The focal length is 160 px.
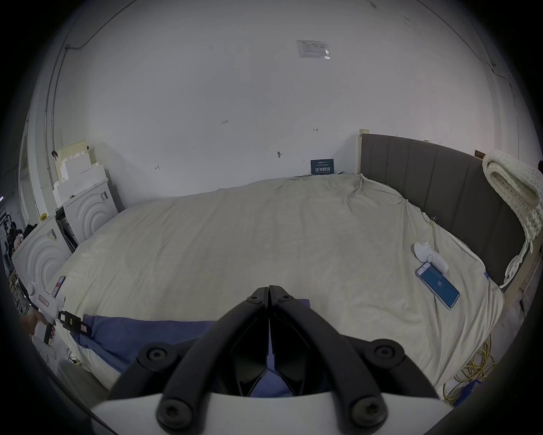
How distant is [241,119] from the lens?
3.103 ft

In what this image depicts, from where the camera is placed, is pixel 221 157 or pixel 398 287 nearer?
pixel 398 287

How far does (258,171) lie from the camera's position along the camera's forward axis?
112.6cm

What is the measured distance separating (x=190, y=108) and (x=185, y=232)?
0.900 m

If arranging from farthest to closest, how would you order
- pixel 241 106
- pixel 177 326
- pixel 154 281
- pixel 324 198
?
pixel 241 106 → pixel 324 198 → pixel 154 281 → pixel 177 326

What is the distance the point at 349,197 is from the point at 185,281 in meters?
0.724

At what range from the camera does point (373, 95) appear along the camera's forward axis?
0.826 m

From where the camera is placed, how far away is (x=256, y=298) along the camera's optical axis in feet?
0.292

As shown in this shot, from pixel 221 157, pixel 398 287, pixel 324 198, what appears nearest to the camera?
pixel 398 287

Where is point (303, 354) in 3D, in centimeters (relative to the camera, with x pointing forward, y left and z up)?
(5.7, -1.5, -6.5)

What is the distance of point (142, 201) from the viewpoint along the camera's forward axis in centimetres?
117.4

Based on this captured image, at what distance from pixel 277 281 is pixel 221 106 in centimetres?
110.9

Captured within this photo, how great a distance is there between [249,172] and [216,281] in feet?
2.927

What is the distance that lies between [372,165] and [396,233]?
0.597 meters

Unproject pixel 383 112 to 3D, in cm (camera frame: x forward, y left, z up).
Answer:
(88.3, -87.4, 83.0)

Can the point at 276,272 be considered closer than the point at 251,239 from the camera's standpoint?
Yes

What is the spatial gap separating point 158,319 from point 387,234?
2.286ft

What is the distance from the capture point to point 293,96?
87.6 centimetres

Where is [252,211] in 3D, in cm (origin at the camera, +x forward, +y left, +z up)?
(69.9, 8.4, 2.8)

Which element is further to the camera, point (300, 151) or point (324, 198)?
point (300, 151)

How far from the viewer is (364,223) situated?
51.1 centimetres

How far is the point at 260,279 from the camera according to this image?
37.9cm

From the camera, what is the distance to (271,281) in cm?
37.0
